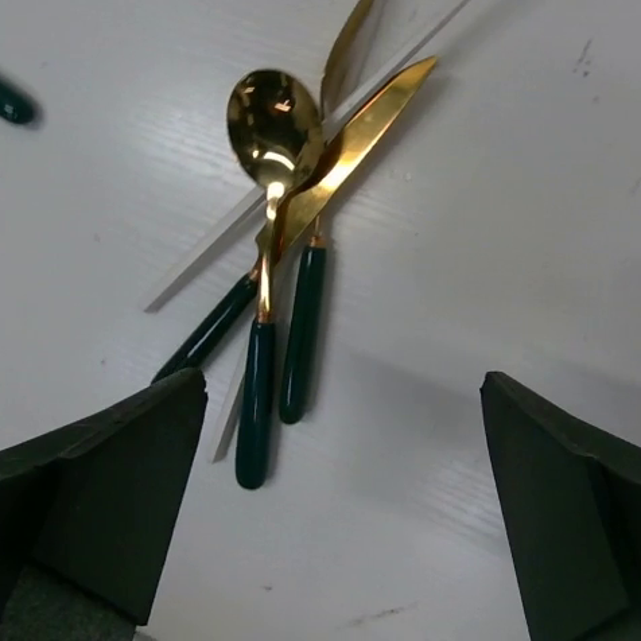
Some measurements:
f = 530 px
Relative distance to fingertips: is the dark handle near x=298, y=375 or the pale chopstick near x=183, y=271 closer? the dark handle
Does the hand's line of travel pass the gold spoon near x=274, y=116 at a distance of 2 in or less? Reply YES or NO. YES
How much reach is still needed along the approach axis to get level with the gold spoon near x=274, y=116? (in inches) roughly 4.2 in
